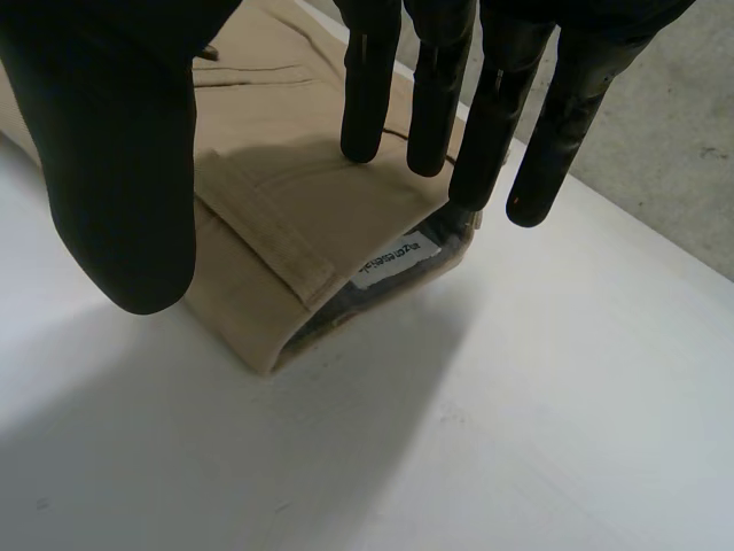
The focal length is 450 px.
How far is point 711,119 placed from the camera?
0.523 meters

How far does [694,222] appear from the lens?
0.565 m

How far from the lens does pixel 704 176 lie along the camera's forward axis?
54.4cm

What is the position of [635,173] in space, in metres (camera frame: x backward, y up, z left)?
(-0.577, 0.126, -0.351)

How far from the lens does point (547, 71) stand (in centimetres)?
58.0

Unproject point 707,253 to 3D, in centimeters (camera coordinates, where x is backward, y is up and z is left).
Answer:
(-57.0, 2.4, -43.8)

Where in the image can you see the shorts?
(287, 195)

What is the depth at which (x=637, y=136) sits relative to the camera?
562 millimetres

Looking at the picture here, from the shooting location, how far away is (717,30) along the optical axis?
0.496 m

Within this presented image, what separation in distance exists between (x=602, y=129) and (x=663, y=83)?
0.256ft

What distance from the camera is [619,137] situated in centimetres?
57.1

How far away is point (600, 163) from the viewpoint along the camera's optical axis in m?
0.591
